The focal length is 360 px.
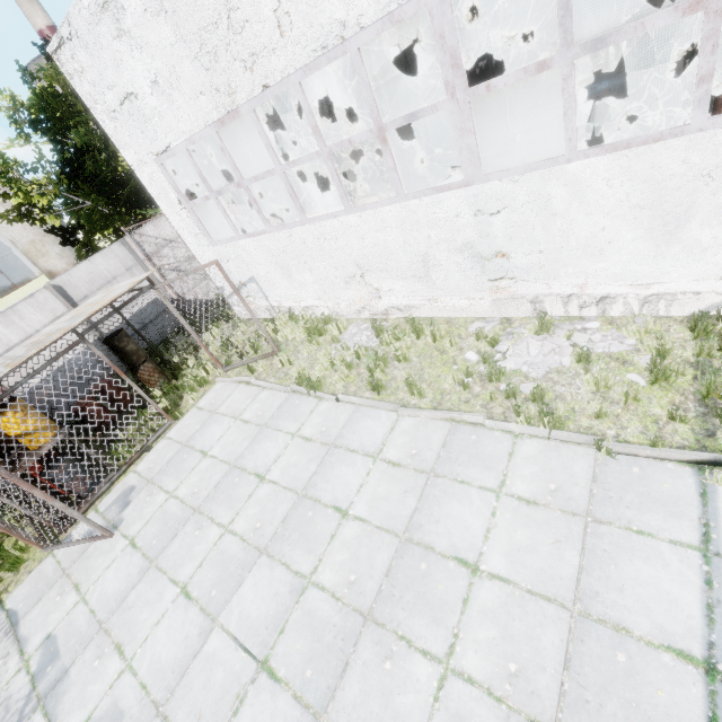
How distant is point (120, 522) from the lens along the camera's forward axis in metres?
7.32

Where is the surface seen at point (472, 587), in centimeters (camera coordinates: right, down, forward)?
(127, 258, 412)

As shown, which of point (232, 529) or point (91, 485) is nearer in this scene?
point (232, 529)

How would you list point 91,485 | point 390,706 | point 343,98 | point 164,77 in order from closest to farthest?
point 390,706, point 164,77, point 91,485, point 343,98

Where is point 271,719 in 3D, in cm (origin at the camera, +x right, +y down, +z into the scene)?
(-98, 390, 394)

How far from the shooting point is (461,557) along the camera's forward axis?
4387 millimetres

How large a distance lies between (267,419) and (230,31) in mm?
7129

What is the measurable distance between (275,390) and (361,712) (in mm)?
6121

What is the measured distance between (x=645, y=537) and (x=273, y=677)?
446 centimetres

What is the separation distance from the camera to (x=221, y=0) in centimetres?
586

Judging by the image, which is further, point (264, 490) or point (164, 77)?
point (164, 77)

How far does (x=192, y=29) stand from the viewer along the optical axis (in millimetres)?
6441

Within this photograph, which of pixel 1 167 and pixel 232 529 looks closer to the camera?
pixel 232 529

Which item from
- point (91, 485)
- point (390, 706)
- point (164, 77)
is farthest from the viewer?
point (91, 485)

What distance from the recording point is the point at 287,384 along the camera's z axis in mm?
8719

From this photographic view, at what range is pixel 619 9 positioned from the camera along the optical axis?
7809mm

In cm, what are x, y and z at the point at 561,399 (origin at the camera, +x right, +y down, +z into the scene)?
(275, 54, 496)

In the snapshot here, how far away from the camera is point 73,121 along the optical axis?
13.3m

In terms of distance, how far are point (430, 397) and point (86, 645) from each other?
6661 millimetres

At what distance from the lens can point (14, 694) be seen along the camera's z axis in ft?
17.6

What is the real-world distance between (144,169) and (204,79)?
158 inches

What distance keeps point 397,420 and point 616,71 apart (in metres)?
8.97

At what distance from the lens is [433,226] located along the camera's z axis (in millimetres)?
6797
